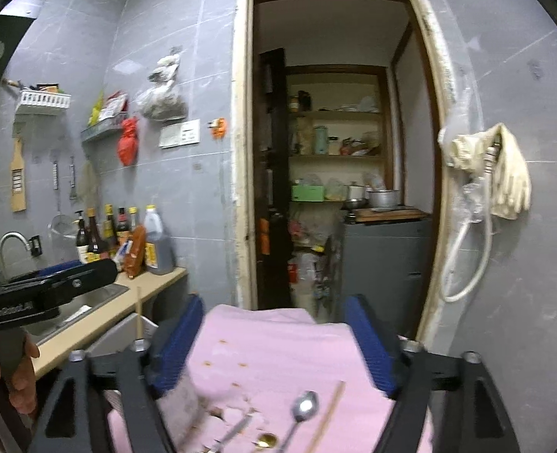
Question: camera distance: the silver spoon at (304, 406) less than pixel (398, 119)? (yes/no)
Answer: yes

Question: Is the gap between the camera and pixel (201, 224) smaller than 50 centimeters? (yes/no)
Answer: no

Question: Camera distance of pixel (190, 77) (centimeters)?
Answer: 70.5

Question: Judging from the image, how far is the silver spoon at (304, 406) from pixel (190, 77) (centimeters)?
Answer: 99.2

